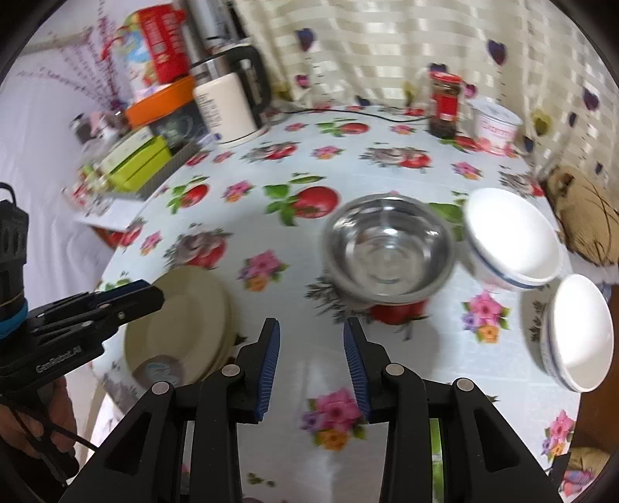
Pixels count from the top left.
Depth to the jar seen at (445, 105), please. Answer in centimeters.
31.2

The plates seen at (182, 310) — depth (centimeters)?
23.7

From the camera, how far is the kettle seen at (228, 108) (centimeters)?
42.4

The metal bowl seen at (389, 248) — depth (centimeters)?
24.9

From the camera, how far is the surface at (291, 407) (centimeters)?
17.6

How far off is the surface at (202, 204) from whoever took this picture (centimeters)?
37.8

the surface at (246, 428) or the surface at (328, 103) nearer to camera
surface at (246, 428)

